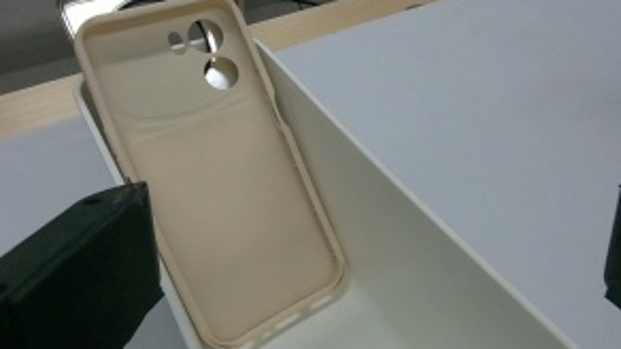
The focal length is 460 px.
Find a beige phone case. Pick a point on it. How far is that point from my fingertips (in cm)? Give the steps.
Where the fingertips would meet: pixel (383, 194), depth ≈ 11.4 cm
Beige phone case: pixel (215, 188), depth ≈ 23.3 cm
Forward = object depth - fingertip depth = 23.3 - 11.4 = 11.9 cm
Right of the fingertips ≈ -7.4 cm
Down from the fingertips ≈ 0.5 cm
Distance = √(forward² + right² + down²) = √(11.9² + (-7.4)² + 0.5²) = 14.0 cm
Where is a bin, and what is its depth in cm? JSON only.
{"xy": [405, 228], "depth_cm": 18.8}
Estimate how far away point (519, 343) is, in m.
0.154
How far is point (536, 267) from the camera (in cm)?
27.7
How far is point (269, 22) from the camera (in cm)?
52.4
